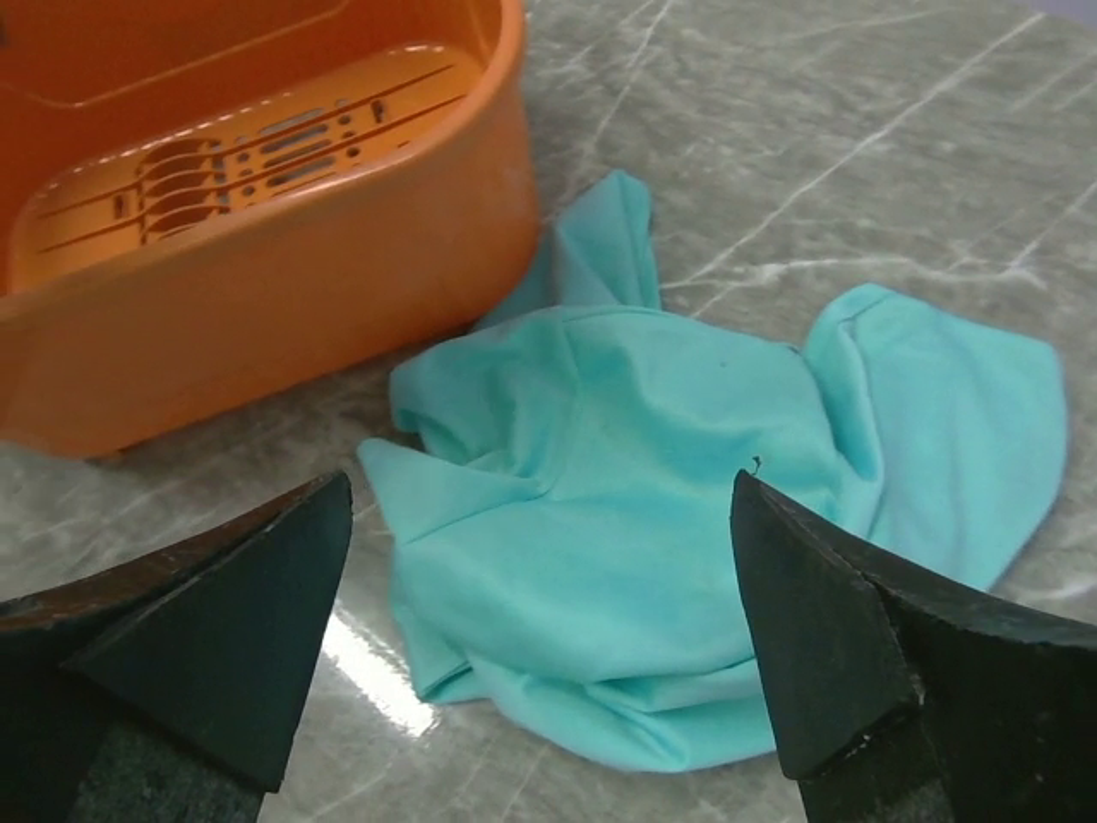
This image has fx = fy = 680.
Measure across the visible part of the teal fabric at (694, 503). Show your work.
True span: about 21.3 cm
Endpoints: (592, 759), (760, 340)
Apparent span = sqrt((760 - 592)^2 + (759 - 340)^2) = 451 px
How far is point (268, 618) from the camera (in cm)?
10.8
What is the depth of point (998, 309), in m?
0.37
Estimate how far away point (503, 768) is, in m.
0.32
